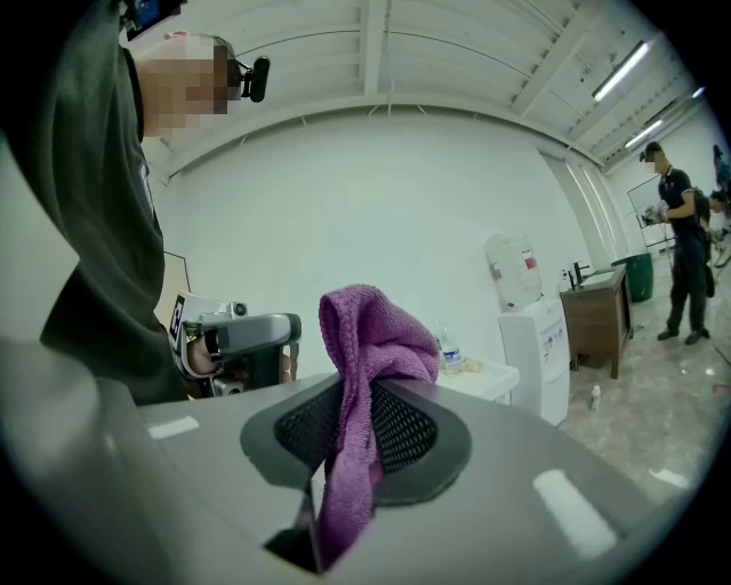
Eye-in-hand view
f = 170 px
Quick one: depth of the cloth at <372, 343>? Round it.
10 cm.

What's the range from the camera to the point at <476, 320>? Round it.
94 cm.

What's the z-distance of the point at <247, 328> from the camera? Round it.
13 cm.

I want to know how far the point at <311, 371> is from the camera. Round it.
89 cm.

Judge whether the point at <251, 306> lies more than 200 cm away from the camera.
No.

please estimate depth for the point at <504, 266>
Round it.
86 cm.

Give me the depth of the point at <318, 387>. Round it.
8 cm.

Estimate the camera's range to the point at <338, 384>. Round it.
9 cm.

